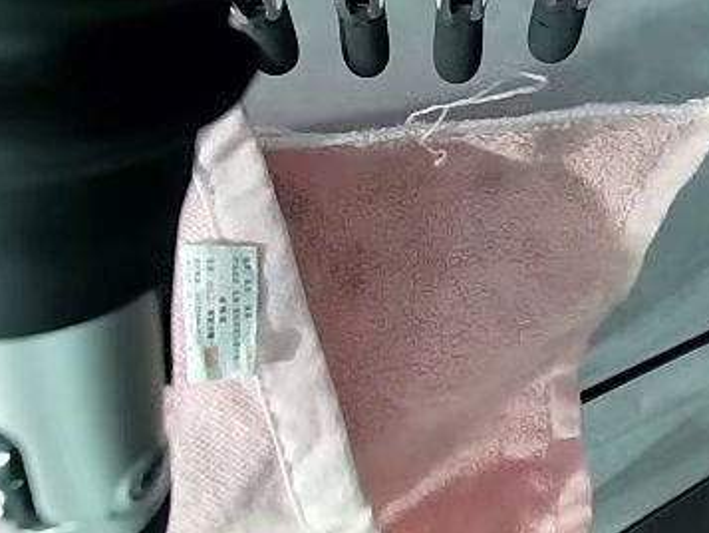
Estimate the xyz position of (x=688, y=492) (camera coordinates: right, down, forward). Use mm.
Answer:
(308, 208, 576)

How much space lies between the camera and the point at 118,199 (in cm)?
6.3

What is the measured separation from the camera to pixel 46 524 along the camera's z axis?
0.088 m

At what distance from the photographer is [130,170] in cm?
6.2

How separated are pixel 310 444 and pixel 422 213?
9.8 cm

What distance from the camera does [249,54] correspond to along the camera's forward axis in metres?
0.071

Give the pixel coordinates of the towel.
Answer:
[437,289]

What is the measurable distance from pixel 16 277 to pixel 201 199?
121 millimetres

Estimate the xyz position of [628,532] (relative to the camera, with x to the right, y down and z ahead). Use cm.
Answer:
(23.4, 22.5, 53.7)

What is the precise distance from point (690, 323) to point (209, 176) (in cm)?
45.4

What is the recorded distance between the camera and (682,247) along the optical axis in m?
0.429

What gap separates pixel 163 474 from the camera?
9.9 cm

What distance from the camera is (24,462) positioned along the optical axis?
78 mm

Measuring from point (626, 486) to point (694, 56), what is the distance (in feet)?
1.342

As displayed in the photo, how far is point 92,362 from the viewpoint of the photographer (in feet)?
0.244

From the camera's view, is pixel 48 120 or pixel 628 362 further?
pixel 628 362
